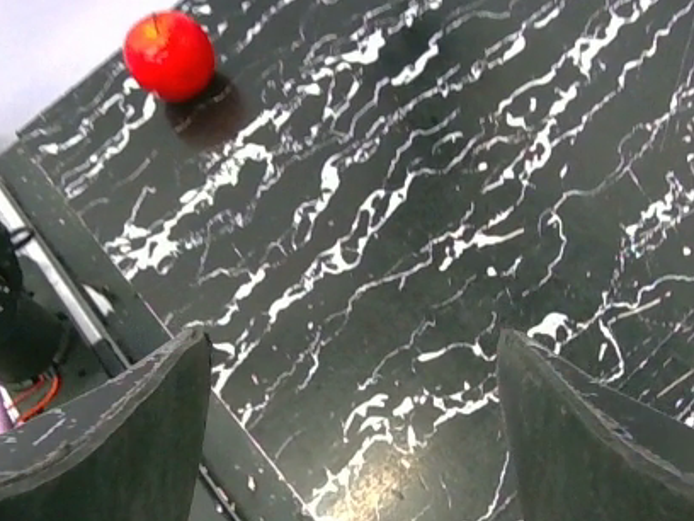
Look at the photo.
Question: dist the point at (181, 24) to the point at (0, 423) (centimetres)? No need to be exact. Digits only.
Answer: 36

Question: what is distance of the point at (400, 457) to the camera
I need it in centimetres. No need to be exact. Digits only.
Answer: 41

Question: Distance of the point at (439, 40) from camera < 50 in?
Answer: Yes.

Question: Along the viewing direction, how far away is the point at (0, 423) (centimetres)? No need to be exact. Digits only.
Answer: 49

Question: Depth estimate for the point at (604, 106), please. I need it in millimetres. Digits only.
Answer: 498

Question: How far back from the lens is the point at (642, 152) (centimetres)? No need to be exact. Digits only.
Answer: 47

